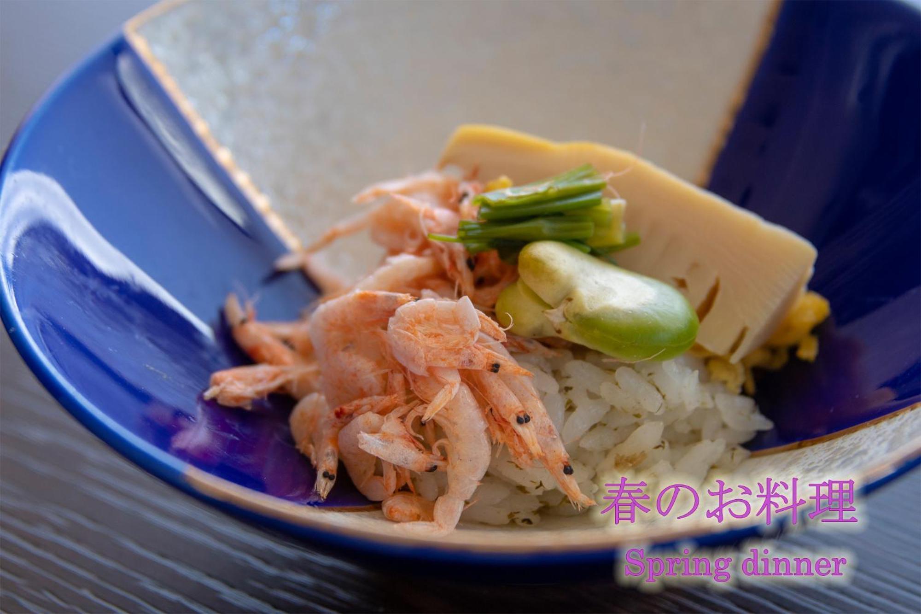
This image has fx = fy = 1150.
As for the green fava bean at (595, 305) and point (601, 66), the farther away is point (601, 66).
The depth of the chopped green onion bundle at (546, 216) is 15.0 cm.
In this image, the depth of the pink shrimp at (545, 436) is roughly 13.5 cm.
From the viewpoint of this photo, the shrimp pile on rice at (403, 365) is 13.9 cm away.
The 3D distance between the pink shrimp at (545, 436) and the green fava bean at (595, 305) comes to 1.7 cm.
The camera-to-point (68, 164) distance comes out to 15.8 cm.
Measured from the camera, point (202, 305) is 16.6 cm away.
